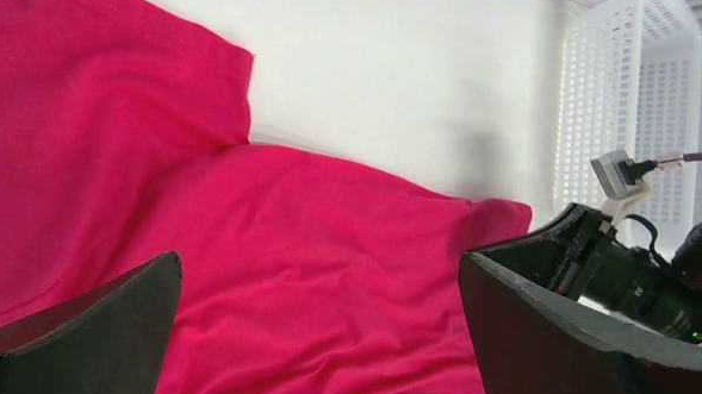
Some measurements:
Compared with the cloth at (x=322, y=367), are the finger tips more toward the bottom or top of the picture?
Top
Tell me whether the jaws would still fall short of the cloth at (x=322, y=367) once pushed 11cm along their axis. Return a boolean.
False
